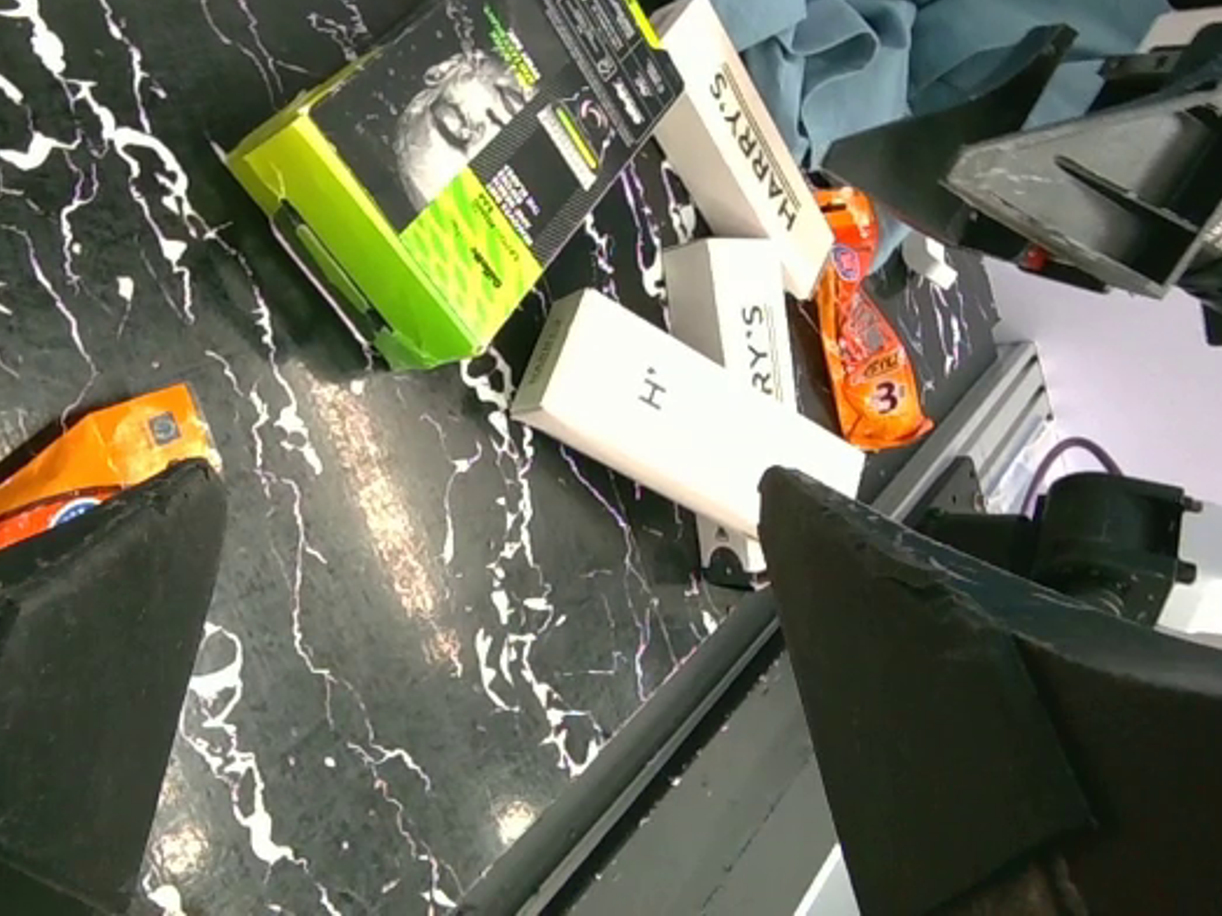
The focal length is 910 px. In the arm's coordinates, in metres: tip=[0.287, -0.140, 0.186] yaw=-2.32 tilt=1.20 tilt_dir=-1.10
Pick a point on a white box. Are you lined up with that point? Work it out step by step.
White box: pixel (720, 139)
Going straight down, the gripper lands at: (118, 506)
Error right in the image ≈ 0.270 m
Error up in the image ≈ 0.194 m
Image right, in the arm's axes = (cos(yaw), sin(yaw)) = (cos(-2.32), sin(-2.32)) = (-0.681, -0.732)
Image up, in the arm's axes = (-sin(yaw), cos(yaw)) = (0.732, -0.681)
Move = error right · image right + error up · image up = 0.270 · (-0.681, -0.732) + 0.194 · (0.732, -0.681) = (-0.042, -0.330) m
Target = tip + move = (0.287, -0.140) + (-0.042, -0.330) = (0.245, -0.470) m
Distance to move = √((-0.042)² + (-0.330)²) = 0.333 m
Lined up (within 0.02 m)? 0.333 ≥ 0.02, so no
